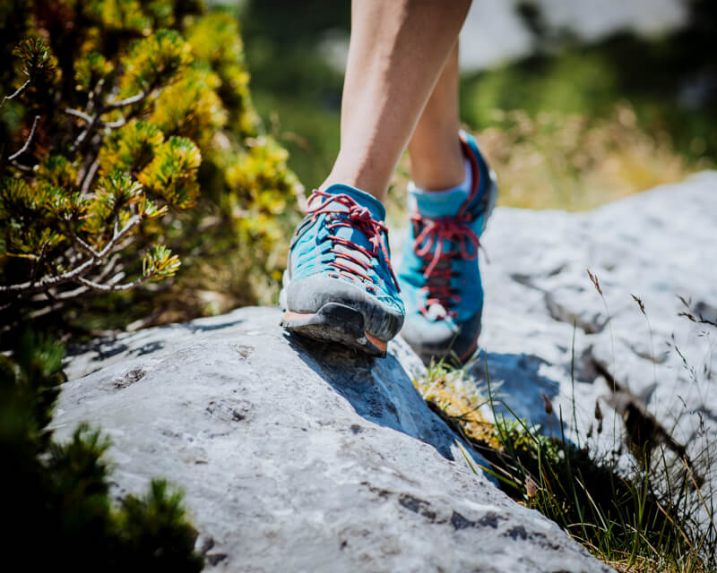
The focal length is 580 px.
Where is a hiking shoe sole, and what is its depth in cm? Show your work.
Position in the image: (335, 328)
Edge pixels: (285, 313), (386, 343)
Size in the image = √((386 - 285)² + (343 - 313)²) = 105 px
Actual size ≈ 9.5 cm
Depth = focal length · actual size / size in the image = 580 · 9.5 / 105 = 52.5 cm
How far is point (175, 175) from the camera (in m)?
0.60
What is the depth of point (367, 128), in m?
0.57
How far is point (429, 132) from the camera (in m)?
0.73
